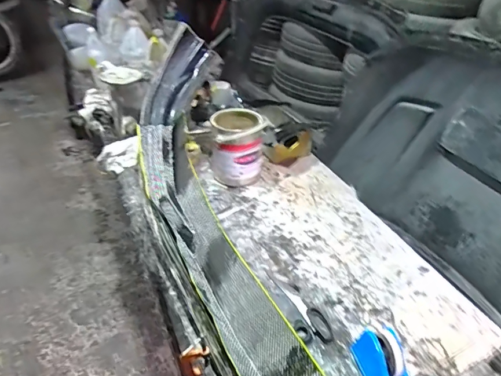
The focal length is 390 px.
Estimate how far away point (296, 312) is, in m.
0.906
